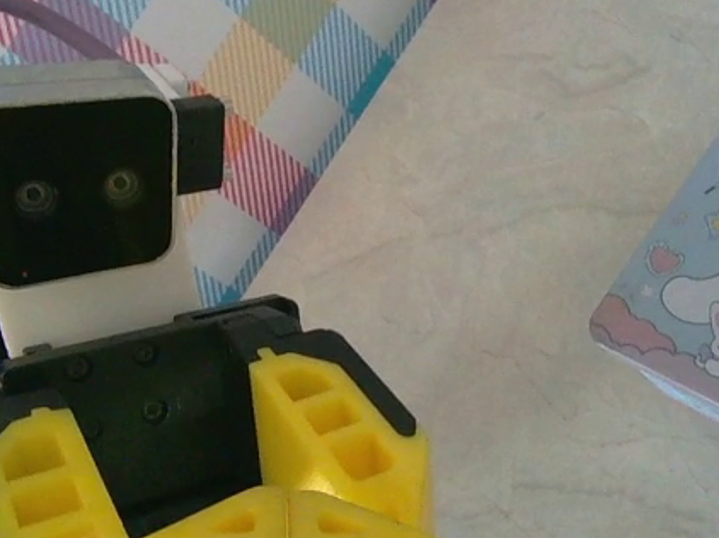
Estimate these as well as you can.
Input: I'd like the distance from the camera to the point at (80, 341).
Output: Looks like 6.5 inches.
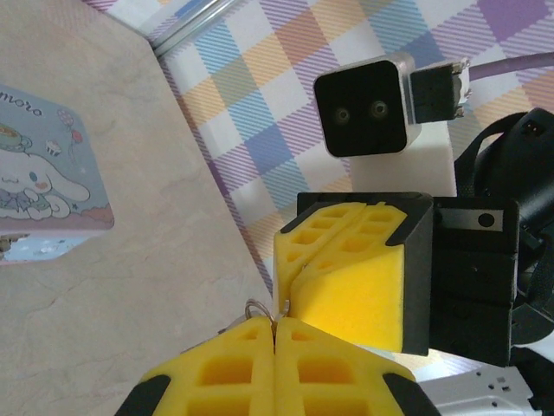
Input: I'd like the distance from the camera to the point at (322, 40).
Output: Looks like 28.6 inches.
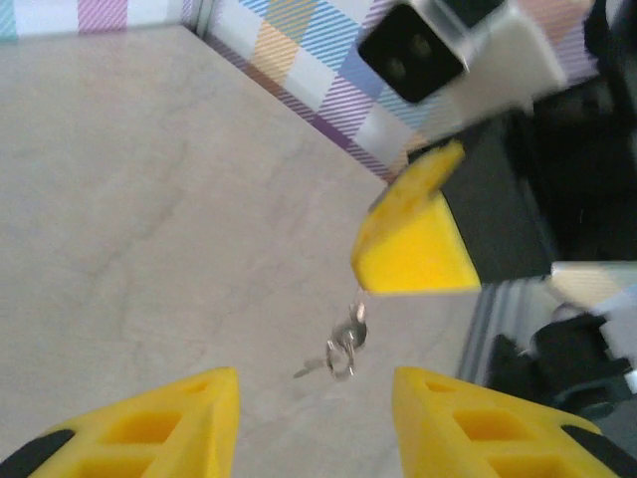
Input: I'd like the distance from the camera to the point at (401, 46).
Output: Looks like 6.6 inches.
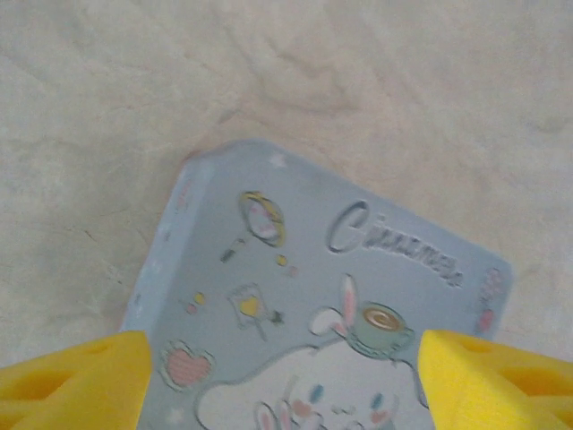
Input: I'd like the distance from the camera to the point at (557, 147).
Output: Looks like 12.6 inches.
